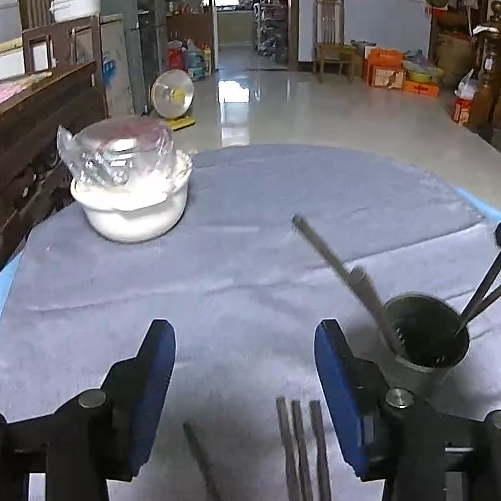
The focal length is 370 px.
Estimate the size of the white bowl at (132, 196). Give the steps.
Physical size ≈ 17.9 cm
Edge pixels: (117, 118), (143, 242)
Size in the image = √((143 - 117)² + (242 - 118)²) = 127 px
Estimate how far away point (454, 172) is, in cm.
210.5
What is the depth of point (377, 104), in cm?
324.2
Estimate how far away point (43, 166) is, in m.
0.641
